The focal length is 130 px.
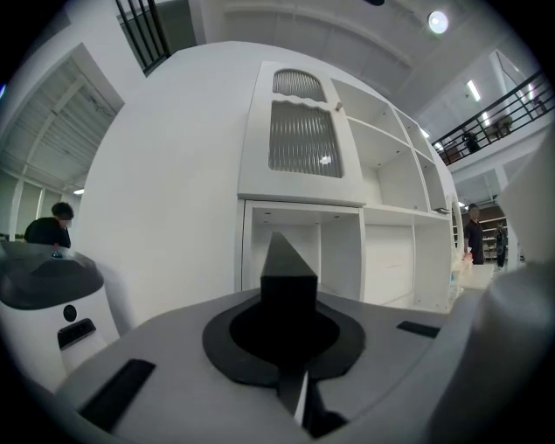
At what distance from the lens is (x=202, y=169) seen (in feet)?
1.665

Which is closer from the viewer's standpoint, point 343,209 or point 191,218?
point 343,209

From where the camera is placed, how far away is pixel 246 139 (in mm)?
267

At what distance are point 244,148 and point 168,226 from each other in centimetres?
45.9

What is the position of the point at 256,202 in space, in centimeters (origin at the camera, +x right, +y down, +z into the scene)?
(-4.3, -4.0, 26.5)

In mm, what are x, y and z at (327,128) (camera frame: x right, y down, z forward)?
(139, -261, 310)

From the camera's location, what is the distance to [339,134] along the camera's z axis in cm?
30.8

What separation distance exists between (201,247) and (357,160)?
0.586 meters

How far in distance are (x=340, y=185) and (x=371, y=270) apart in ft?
1.681

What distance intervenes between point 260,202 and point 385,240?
0.684 meters

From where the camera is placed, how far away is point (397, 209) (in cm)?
31.5

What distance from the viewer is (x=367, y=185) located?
0.594m

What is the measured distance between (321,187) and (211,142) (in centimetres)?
57.7

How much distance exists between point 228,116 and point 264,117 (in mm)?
468

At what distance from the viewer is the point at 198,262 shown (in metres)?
0.447

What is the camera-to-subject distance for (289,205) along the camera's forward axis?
0.273m

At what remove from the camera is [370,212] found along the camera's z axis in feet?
1.125

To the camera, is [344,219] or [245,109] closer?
[344,219]

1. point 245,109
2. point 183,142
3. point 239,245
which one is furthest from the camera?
point 245,109

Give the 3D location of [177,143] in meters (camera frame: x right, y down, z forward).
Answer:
(-0.505, -0.396, 0.516)

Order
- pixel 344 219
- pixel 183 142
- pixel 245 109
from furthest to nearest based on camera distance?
pixel 245 109 > pixel 183 142 > pixel 344 219

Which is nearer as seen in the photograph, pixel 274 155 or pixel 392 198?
pixel 274 155

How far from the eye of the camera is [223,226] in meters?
0.480
